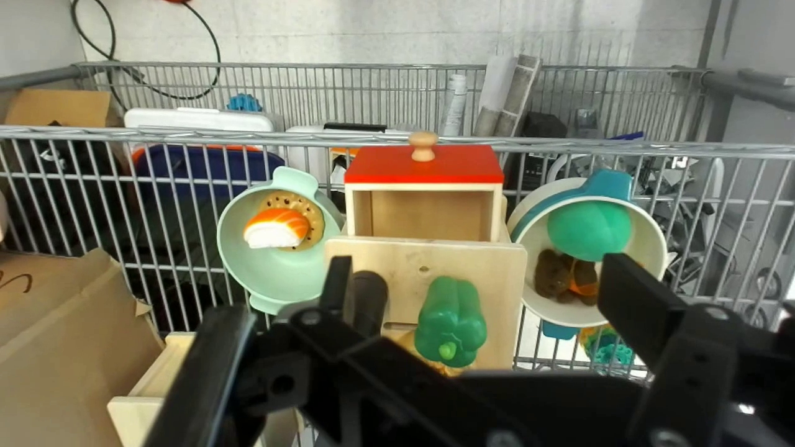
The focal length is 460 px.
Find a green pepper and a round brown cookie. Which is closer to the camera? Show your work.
Green pepper: pixel (451, 323), depth ≈ 28.9 cm
Round brown cookie: pixel (280, 199), depth ≈ 43.1 cm
Comparison: 28.9 < 43.1
Answer: green pepper
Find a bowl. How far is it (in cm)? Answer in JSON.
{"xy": [282, 275], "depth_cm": 45.4}
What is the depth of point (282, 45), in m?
1.079
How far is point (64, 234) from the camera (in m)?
0.512
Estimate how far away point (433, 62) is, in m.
1.061
